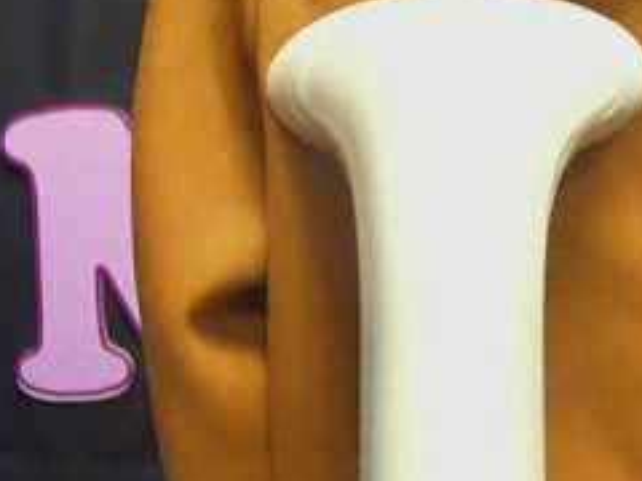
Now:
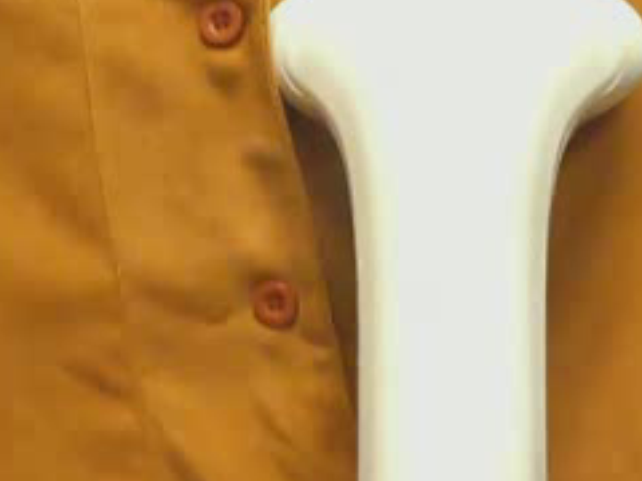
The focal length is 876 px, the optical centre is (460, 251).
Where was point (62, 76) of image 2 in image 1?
out of view
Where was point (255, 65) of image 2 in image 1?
out of view
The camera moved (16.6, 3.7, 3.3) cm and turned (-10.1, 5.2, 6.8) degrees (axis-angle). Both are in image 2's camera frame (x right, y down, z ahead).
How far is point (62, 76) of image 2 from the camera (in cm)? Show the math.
Match in image 1: out of view, so can't triangulate
Depth ≈ 25.0 cm
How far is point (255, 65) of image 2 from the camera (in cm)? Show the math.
Match in image 1: out of view, so can't triangulate
Depth ≈ 25.8 cm
